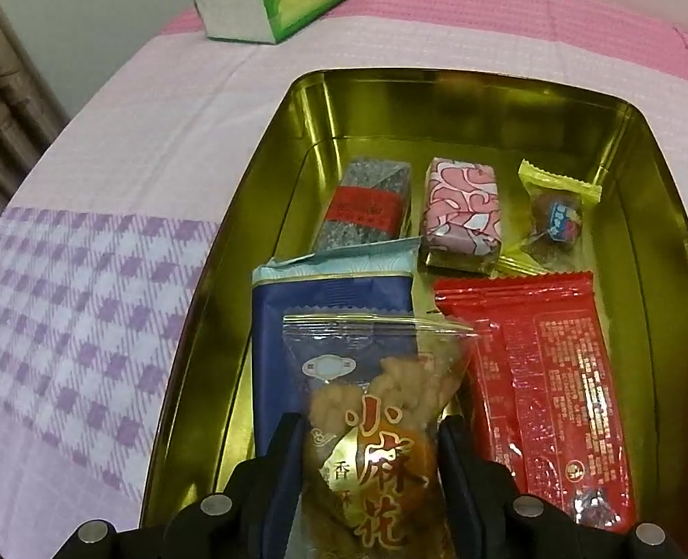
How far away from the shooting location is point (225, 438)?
0.149 m

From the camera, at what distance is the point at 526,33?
288 mm

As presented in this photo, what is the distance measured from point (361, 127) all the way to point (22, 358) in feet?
0.783

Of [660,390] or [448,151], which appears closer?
[660,390]

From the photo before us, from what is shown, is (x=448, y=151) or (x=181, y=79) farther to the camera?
(x=181, y=79)

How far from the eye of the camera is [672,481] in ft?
0.347

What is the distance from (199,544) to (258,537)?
0.011 metres

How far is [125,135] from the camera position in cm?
28.3

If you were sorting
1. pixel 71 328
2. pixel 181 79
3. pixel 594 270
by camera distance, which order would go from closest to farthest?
pixel 594 270, pixel 71 328, pixel 181 79

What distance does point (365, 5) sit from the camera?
34.1 centimetres

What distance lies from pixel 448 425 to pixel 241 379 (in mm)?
90

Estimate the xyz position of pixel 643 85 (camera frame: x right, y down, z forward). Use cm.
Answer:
(22.9, -15.9, 24.2)

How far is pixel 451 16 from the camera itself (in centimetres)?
31.3

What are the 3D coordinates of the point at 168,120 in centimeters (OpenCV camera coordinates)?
(-13.2, -12.0, 28.0)

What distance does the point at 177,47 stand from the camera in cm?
35.6

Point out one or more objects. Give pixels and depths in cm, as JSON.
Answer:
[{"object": "small wrapped candy", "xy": [556, 212], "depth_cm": 16.2}, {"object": "pink patterned block", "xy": [461, 212], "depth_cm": 16.5}, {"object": "grey-and-red bar", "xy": [368, 201], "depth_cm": 16.1}, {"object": "red packet", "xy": [556, 379], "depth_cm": 11.8}, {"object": "blue packet", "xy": [333, 293], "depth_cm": 13.3}, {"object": "gold tin", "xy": [683, 235], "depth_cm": 12.3}]

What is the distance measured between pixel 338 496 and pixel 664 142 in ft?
0.931

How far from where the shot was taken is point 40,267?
228 mm
